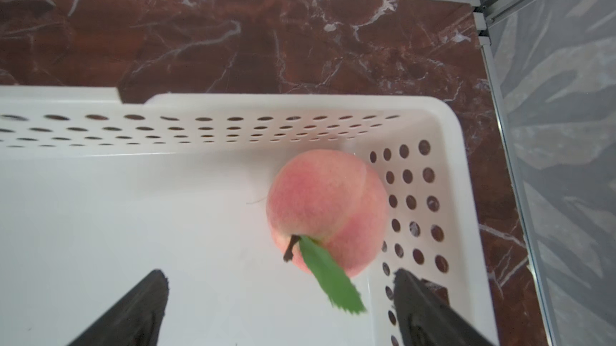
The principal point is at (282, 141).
**Starting at the gripper's fingertips, how far do you go along each camera axis (x right, y up, z backward) to get to the peach? Answer in cm as x, y, z.**
(2.6, 2.5, -3.3)

